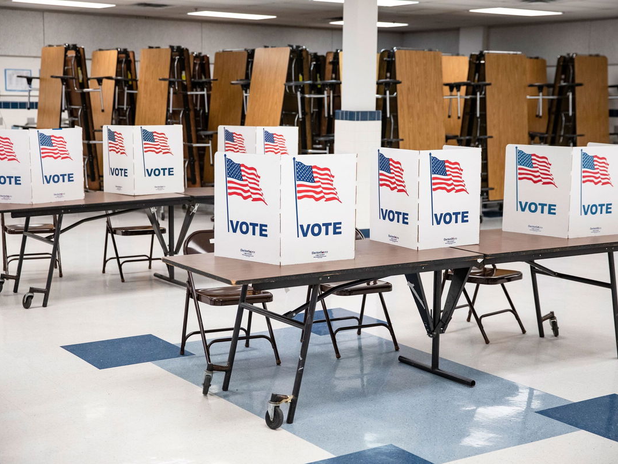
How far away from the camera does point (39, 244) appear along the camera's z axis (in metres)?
8.50

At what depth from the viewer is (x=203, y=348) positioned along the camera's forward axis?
5.01 metres

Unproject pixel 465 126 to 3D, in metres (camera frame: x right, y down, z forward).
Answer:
(2.01, -1.34, 10.20)

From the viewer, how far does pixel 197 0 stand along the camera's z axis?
10514mm

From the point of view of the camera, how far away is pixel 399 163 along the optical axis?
14.3 feet

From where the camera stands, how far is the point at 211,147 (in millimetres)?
11233

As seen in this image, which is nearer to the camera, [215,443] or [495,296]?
[215,443]

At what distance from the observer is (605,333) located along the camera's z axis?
5510mm

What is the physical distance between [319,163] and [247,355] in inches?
59.9

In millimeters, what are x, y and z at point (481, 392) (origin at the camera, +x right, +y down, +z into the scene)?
(926, 862, 4282)

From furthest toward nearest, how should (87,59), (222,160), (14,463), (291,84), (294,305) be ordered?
(87,59)
(291,84)
(294,305)
(222,160)
(14,463)

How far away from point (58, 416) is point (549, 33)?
11.3m

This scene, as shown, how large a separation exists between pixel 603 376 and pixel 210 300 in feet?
7.51

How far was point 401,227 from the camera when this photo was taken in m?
4.43

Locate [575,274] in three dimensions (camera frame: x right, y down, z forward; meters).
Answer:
(2.49, 0.39, 7.45)

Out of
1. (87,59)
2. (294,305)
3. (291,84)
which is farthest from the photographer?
(87,59)

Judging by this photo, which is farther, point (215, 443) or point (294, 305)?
point (294, 305)

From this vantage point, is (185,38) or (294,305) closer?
(294,305)

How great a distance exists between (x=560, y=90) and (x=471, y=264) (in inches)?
308

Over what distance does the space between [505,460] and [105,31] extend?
35.8 ft

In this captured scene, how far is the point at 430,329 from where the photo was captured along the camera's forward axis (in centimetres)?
448

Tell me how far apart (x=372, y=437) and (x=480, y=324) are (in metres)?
1.82

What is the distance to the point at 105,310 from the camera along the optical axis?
19.3 feet
